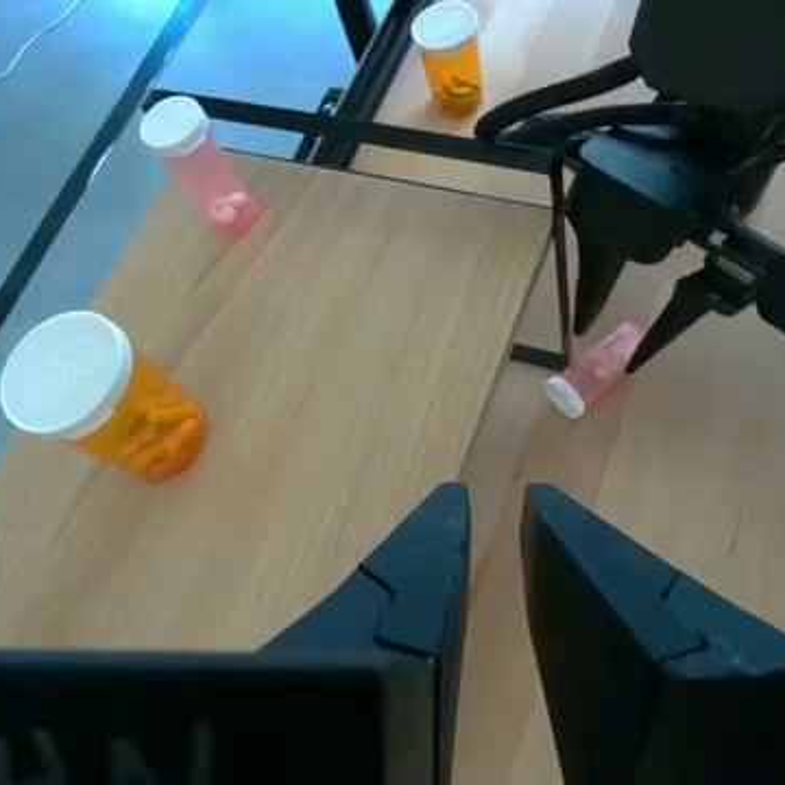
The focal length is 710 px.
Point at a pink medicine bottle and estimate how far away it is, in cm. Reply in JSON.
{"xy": [175, 123], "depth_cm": 28.1}
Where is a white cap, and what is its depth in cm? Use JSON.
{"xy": [64, 380], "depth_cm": 23.7}
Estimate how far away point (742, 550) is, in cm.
37.6
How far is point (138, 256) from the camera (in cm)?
34.0
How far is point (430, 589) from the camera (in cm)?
7.1
